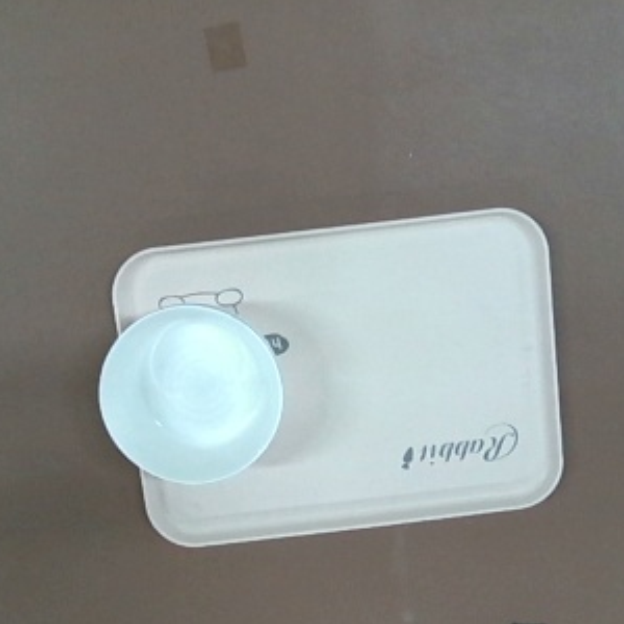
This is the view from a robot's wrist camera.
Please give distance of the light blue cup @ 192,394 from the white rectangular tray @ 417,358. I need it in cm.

roughly 16.2 cm

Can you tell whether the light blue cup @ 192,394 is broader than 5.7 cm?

yes

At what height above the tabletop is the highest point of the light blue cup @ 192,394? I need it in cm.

roughly 4.8 cm

